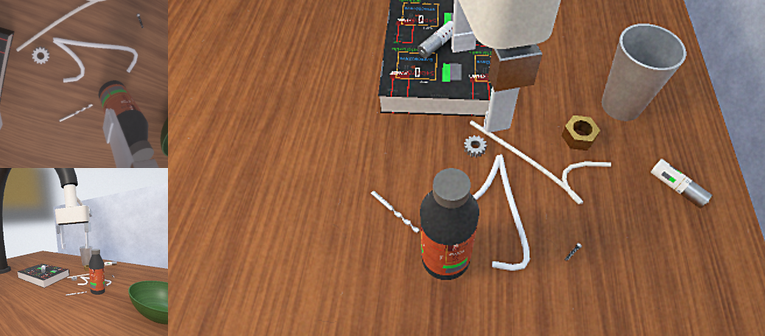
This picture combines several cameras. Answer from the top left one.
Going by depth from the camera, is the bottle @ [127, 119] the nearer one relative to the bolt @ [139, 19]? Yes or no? Yes
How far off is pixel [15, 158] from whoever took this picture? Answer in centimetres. Looks like 38.5 cm.
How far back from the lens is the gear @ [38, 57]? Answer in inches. 10.6 in or so.
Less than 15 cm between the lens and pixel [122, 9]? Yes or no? No
